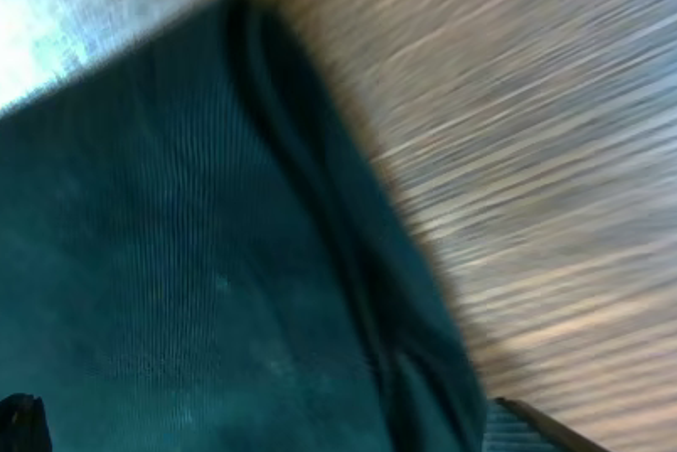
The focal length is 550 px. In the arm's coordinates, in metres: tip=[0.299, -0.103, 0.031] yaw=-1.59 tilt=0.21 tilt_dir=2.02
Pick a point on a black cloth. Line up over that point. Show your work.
Black cloth: pixel (142, 260)
Going straight down, the gripper lands at: (296, 294)
Gap right in the image ~ -0.038 m
Gap up in the image ~ 0.002 m
Image right, in the arm's axes = (cos(yaw), sin(yaw)) = (cos(-1.59), sin(-1.59)) = (-0.019, -1.000)
Image up, in the arm's axes = (-sin(yaw), cos(yaw)) = (1.000, -0.019)
Move = gap right * image right + gap up * image up = -0.038 * (-0.019, -1.000) + 0.002 * (1.000, -0.019) = (0.003, 0.038) m
Goal = tip + move = (0.299, -0.103) + (0.003, 0.038) = (0.302, -0.065) m
Distance to move = sqrt(0.003**2 + 0.038**2) = 0.038 m
Already lined up (within 0.02 m)? 0.038 >= 0.02, so no
